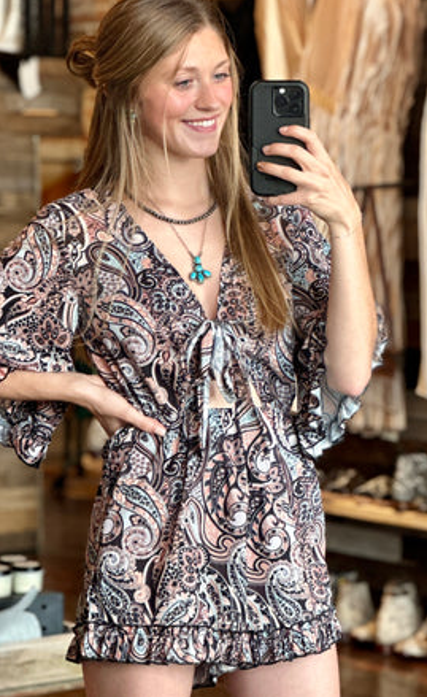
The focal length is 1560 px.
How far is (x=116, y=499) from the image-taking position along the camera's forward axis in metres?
2.14

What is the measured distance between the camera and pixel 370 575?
19.1 ft

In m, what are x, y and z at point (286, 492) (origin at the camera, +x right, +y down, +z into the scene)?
(0.10, 0.20, 2.17)

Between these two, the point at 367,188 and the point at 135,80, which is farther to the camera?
the point at 367,188

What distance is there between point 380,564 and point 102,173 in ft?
12.2

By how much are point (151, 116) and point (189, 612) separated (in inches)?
27.2

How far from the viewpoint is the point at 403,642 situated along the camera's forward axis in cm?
524

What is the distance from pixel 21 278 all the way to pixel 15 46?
194 inches

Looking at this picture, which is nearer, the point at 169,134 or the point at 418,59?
the point at 169,134

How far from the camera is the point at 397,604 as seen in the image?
17.4 ft

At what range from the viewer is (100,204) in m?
2.26

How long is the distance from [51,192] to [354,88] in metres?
2.19

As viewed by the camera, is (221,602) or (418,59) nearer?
(221,602)

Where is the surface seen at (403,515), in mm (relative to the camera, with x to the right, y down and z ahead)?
(642, 561, 5273)

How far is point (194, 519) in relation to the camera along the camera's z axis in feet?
6.97

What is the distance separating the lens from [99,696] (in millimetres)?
2130

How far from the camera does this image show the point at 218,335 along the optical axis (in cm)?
218

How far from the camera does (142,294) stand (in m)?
2.20

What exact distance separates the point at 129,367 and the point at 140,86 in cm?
40

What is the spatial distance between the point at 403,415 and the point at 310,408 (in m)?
3.26

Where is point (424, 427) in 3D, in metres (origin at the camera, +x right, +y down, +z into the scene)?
(0.76, 0.29, 5.63)
